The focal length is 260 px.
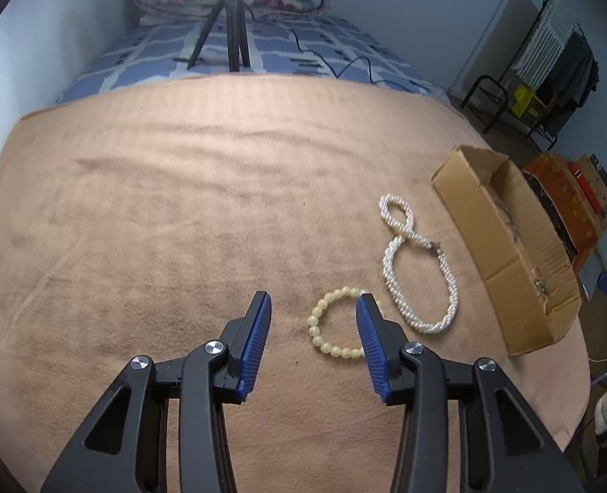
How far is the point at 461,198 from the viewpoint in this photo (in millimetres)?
249

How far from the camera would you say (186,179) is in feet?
0.716

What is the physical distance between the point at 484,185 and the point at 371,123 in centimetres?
21.1

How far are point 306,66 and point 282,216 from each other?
40.5 centimetres

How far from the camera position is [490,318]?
0.215 metres

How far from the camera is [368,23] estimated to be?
1.060m

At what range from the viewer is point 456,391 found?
6.2 cm

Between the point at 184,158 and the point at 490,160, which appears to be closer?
the point at 184,158

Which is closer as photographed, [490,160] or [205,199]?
[205,199]

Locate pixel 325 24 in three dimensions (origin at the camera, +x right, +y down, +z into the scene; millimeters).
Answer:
(87, -945, 779)

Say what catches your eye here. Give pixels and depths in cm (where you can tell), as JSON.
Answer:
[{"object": "cardboard box", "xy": [514, 242]}, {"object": "tan blanket", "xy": [166, 204], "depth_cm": 20.1}, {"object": "long white pearl necklace", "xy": [418, 263]}]

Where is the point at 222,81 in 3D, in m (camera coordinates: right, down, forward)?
(-0.125, -0.248, 0.314)

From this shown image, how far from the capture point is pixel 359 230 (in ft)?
0.763

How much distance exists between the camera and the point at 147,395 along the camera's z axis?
0.056 metres

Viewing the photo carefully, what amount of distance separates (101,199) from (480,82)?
2324 millimetres

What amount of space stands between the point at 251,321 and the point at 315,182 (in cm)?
18.4

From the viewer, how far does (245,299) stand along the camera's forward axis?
0.180 m

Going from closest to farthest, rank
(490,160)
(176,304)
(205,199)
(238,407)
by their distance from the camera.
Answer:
(238,407)
(176,304)
(205,199)
(490,160)
